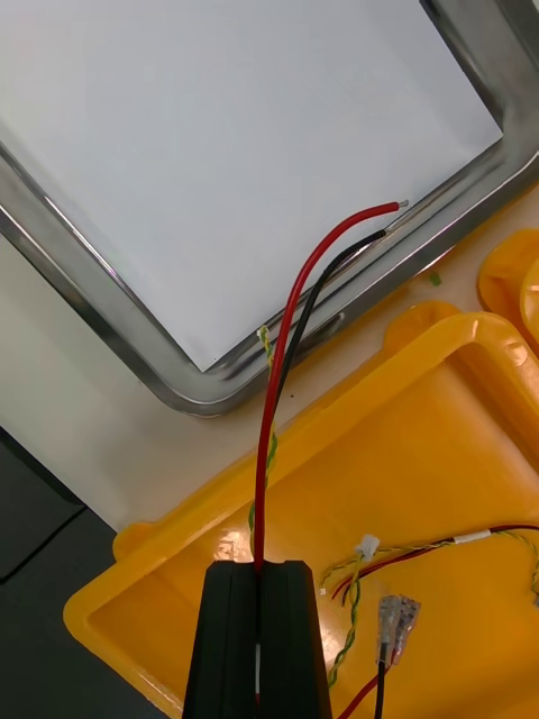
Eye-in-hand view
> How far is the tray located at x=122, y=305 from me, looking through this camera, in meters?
It's roughly 0.257 m from the lens.
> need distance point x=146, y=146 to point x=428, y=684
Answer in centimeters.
I'd say 43.9 cm.
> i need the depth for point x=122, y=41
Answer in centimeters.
Maybe 22.7 cm.
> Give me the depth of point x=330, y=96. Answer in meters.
It's roughly 0.227 m from the lens.
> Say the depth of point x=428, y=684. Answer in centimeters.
Close to 35.1 cm.
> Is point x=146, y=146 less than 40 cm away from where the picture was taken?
yes
